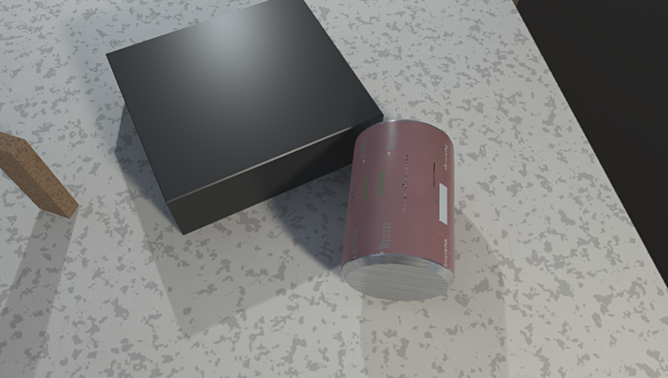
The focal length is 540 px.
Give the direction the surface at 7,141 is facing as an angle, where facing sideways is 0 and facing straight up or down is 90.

90 deg

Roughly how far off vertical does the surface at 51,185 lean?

0 deg

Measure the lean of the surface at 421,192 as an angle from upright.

76 deg

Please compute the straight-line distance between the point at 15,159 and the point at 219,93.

5.7 inches

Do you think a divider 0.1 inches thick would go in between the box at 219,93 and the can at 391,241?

yes

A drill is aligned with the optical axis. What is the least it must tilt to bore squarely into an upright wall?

60 deg

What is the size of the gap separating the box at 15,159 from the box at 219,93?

2.5 inches

